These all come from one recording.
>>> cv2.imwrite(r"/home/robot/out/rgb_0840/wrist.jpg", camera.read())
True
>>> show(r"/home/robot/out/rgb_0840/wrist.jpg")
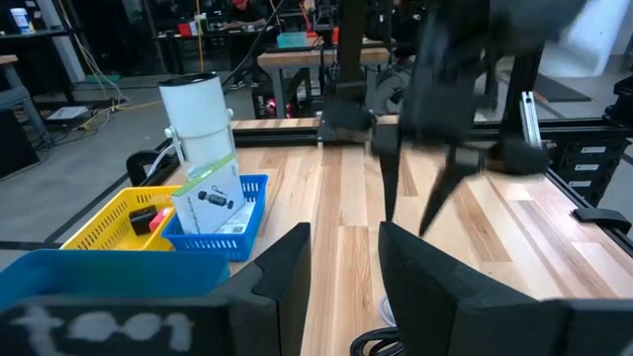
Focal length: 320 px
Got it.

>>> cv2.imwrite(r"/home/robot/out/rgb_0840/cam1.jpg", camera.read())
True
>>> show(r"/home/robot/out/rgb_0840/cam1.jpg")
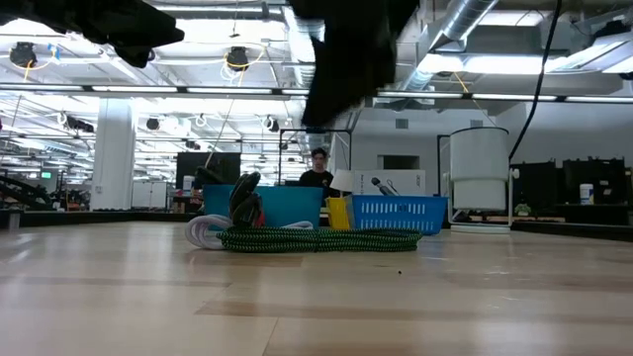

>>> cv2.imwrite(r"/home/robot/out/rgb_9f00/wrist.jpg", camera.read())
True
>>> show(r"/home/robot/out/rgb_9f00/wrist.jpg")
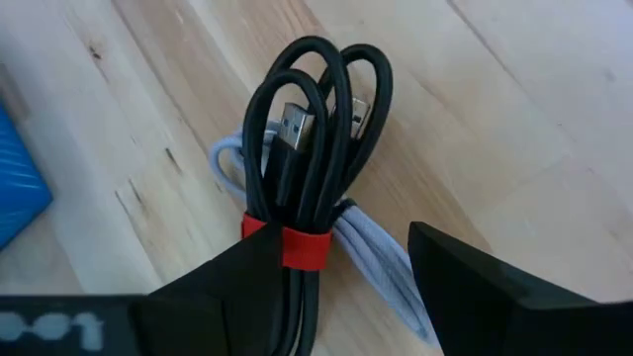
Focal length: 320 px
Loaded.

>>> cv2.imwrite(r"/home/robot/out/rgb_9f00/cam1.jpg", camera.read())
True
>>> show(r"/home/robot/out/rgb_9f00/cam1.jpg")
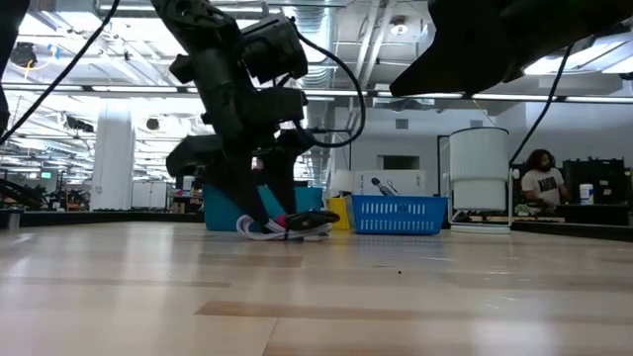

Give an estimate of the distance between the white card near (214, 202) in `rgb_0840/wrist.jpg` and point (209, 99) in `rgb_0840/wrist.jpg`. 0.22 metres or so.
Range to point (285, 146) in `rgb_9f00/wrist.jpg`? The camera is 0.11 metres from point (285, 146) in `rgb_9f00/wrist.jpg`.
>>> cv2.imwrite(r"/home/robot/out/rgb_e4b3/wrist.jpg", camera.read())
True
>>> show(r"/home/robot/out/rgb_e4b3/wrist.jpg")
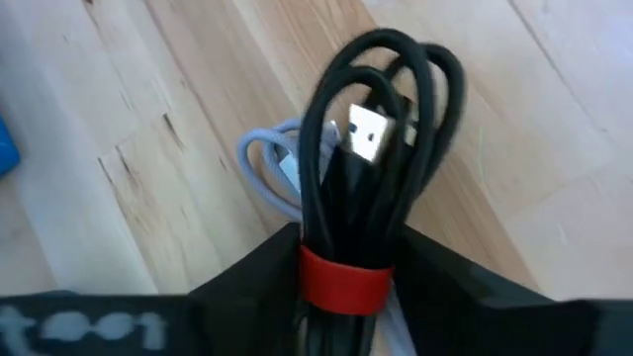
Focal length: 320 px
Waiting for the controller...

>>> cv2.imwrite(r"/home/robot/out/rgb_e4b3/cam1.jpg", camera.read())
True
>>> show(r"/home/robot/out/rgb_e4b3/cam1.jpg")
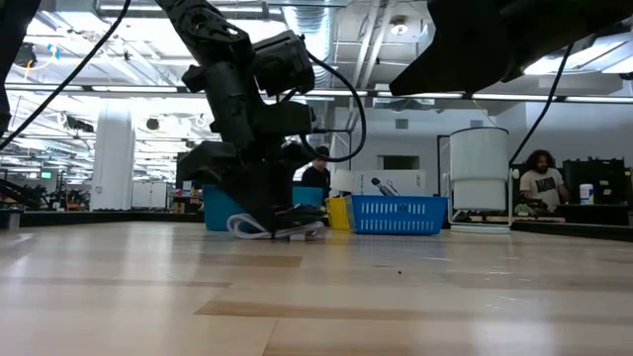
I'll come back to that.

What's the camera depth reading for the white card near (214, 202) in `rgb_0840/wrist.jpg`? Depth: 0.46 metres.
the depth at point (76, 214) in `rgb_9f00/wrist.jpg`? I'd say 0.17 metres.
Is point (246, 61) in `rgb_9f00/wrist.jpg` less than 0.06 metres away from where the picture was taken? nope
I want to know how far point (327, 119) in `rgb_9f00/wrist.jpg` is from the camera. 0.11 metres or so.
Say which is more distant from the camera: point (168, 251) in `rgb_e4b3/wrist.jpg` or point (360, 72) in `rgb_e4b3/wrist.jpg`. Point (168, 251) in `rgb_e4b3/wrist.jpg` is the farther one.
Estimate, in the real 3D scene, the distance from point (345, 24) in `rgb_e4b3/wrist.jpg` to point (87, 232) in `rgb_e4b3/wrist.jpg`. Straight line: 0.15 metres.
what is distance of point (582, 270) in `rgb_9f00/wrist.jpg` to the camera Somewhere near 0.12 metres.
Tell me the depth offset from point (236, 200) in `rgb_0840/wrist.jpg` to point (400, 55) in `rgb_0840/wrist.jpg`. 1.46 metres, approximately.
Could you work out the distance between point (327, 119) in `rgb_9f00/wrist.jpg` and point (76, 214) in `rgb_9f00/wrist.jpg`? Roughly 0.15 metres.
